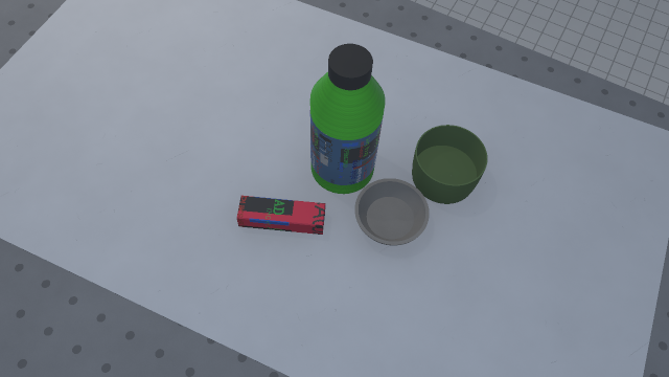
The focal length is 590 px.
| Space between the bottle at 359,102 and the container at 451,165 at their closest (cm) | 3.1 |
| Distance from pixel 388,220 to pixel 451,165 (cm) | 7.6 |
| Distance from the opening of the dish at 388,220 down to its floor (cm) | 1.2 |
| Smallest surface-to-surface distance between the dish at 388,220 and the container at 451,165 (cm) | 0.5 |
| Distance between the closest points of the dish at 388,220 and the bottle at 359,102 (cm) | 0.6 |
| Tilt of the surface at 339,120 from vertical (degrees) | 28 |
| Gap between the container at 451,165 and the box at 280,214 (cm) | 7.9 |
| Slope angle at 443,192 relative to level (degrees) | 88 |
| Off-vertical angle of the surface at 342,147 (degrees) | 0 |
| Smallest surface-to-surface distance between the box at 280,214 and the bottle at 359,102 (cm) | 2.0 |
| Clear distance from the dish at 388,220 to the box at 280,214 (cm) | 2.4 |
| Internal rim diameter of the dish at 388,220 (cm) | 5.4 |
